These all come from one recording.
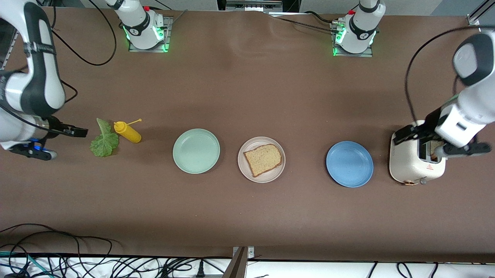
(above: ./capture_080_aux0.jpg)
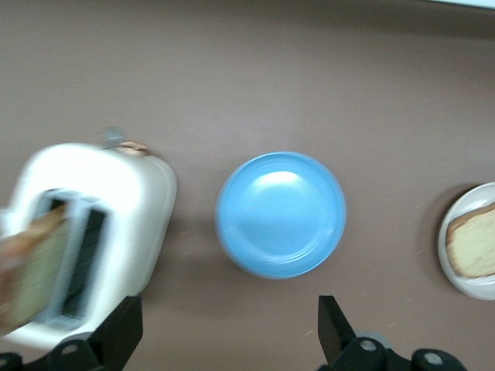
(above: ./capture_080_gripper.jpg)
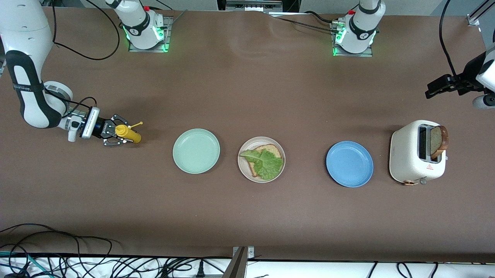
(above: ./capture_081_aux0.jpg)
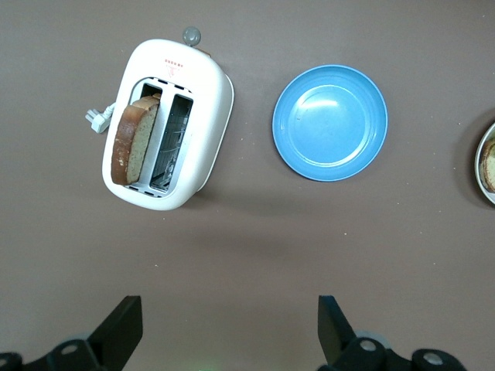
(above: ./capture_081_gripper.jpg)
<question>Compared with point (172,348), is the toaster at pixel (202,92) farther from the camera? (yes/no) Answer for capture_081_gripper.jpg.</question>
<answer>No</answer>
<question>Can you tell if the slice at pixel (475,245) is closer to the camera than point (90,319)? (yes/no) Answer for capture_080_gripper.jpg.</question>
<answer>No</answer>
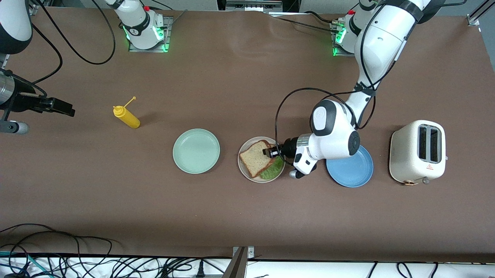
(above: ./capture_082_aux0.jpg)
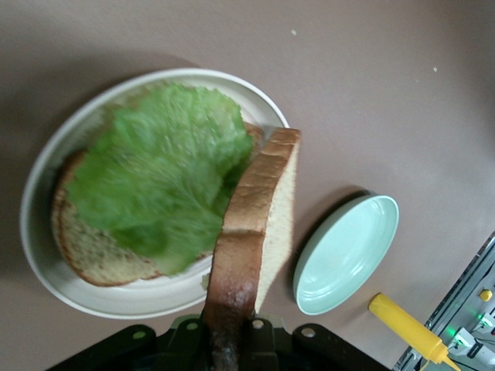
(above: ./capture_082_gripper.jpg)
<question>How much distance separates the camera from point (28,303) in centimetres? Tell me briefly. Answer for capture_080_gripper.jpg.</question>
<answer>Point (28,303) appears at a camera distance of 28.9cm.</answer>
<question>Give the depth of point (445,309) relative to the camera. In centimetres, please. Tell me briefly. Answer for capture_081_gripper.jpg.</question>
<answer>Point (445,309) appears at a camera distance of 60.9cm.</answer>
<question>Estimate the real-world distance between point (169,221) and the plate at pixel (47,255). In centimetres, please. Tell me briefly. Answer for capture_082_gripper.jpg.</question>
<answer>The plate at pixel (47,255) lies at a distance from point (169,221) of about 7.8cm.</answer>
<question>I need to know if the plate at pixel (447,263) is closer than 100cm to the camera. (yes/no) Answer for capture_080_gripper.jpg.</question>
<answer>Yes</answer>
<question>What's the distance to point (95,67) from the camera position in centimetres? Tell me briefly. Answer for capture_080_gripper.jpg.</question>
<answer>Point (95,67) appears at a camera distance of 46.4cm.</answer>
